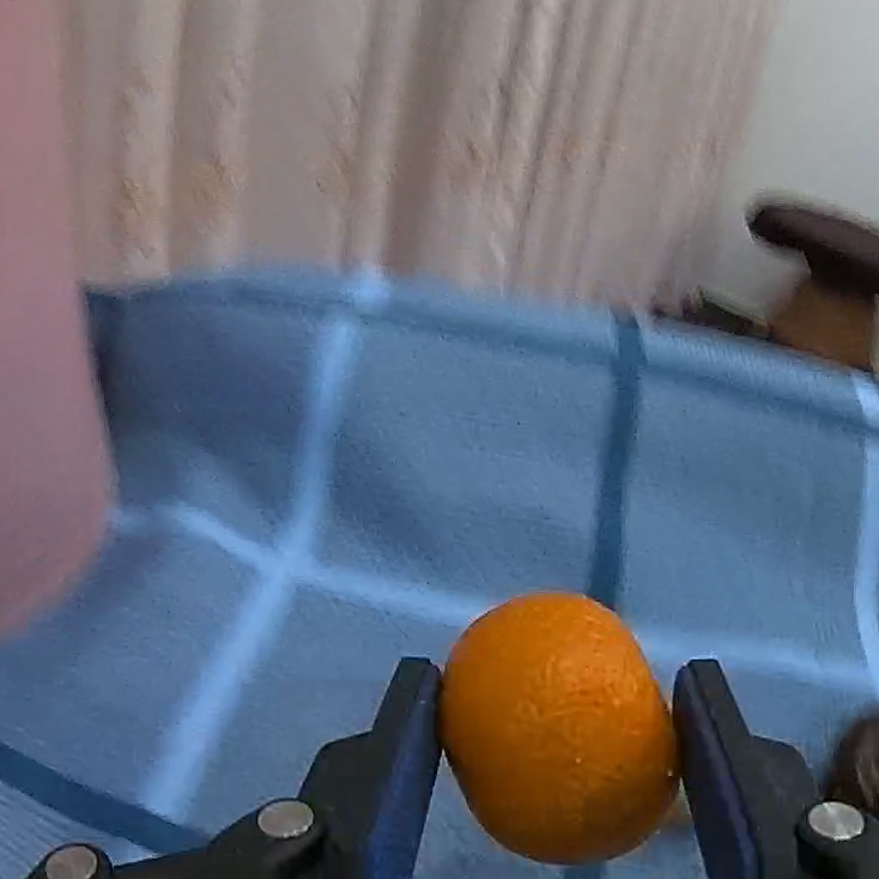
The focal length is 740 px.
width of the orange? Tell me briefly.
Approximately 3.4 cm.
